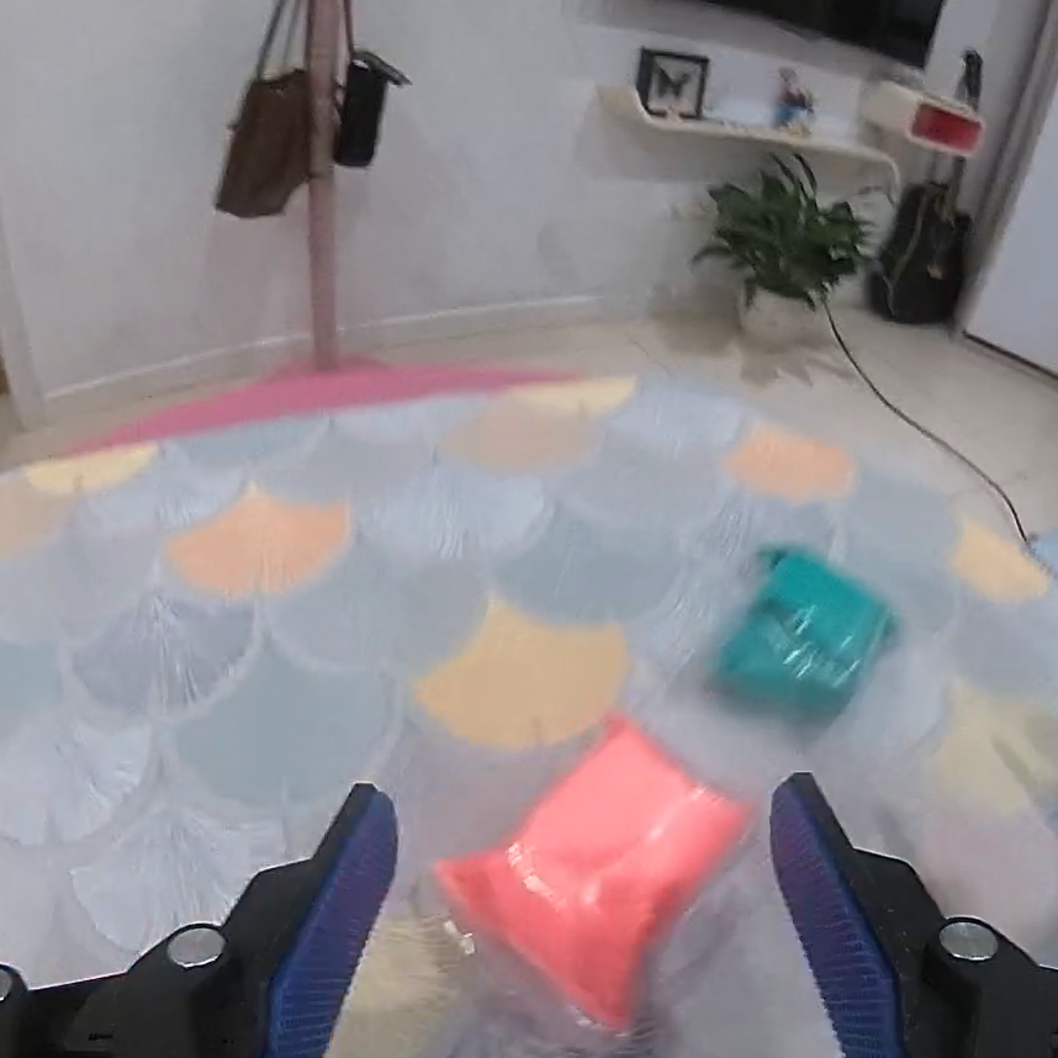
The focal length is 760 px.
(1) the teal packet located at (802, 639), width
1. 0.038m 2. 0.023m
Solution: 1. 0.038m
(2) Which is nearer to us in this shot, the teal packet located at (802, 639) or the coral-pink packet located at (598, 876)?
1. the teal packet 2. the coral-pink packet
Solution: 2. the coral-pink packet
